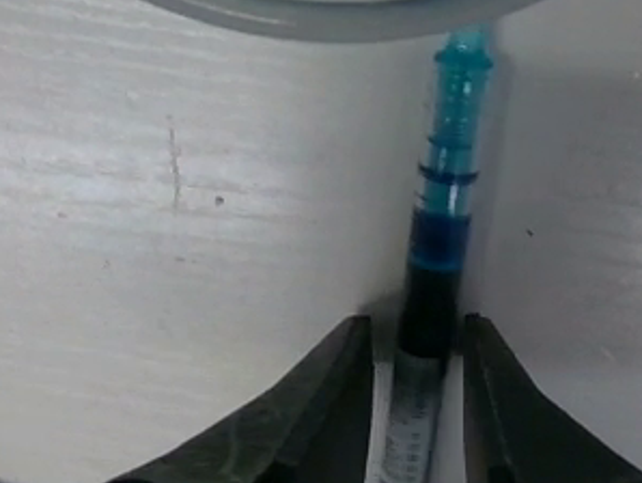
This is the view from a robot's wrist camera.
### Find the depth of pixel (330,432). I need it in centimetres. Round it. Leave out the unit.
11

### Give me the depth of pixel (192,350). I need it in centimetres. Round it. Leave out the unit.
16

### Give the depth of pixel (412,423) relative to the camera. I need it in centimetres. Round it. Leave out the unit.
15

